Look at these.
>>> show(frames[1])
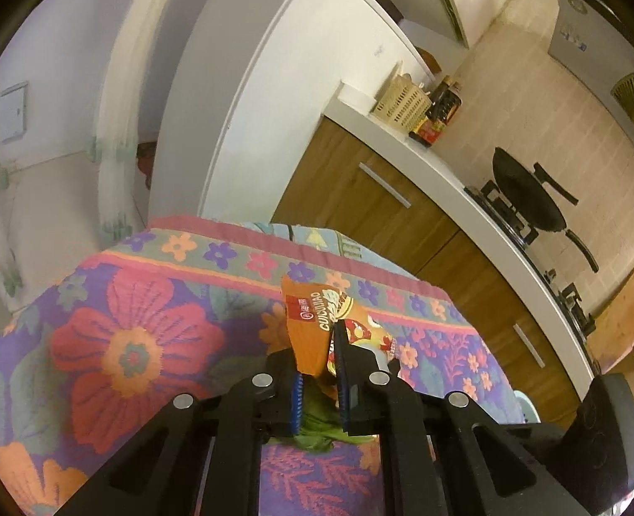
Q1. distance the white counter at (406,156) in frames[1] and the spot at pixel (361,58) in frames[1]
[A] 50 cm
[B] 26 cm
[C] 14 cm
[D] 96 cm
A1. [B] 26 cm

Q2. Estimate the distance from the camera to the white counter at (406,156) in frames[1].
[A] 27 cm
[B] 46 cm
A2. [B] 46 cm

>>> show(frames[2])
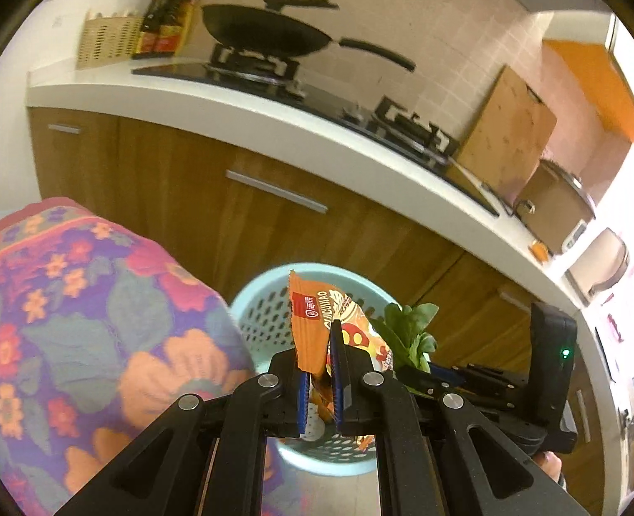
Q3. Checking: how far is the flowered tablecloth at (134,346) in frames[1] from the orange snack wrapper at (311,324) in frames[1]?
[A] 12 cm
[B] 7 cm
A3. [A] 12 cm

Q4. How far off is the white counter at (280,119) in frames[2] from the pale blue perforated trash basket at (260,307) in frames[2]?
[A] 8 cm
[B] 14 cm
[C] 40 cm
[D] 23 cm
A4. [D] 23 cm

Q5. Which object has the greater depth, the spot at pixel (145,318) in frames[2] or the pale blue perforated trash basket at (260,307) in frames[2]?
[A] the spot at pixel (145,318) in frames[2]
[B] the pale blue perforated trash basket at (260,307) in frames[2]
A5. [B] the pale blue perforated trash basket at (260,307) in frames[2]

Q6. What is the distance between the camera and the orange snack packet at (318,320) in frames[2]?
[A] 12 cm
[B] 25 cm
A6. [A] 12 cm

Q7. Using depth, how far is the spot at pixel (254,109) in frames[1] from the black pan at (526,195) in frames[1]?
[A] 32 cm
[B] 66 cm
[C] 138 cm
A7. [B] 66 cm

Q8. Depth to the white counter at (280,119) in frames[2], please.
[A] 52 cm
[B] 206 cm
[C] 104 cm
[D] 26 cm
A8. [D] 26 cm

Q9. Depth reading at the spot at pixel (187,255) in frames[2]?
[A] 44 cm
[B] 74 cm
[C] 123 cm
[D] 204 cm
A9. [A] 44 cm

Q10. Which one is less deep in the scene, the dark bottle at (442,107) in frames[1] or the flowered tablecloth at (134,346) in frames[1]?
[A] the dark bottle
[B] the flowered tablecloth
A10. [B] the flowered tablecloth

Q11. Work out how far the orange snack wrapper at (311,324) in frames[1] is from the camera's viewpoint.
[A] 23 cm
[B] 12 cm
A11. [B] 12 cm

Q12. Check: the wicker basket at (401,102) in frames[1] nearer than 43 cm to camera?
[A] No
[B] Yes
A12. [A] No

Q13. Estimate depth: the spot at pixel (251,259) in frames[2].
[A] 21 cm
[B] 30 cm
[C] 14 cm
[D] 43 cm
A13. [D] 43 cm

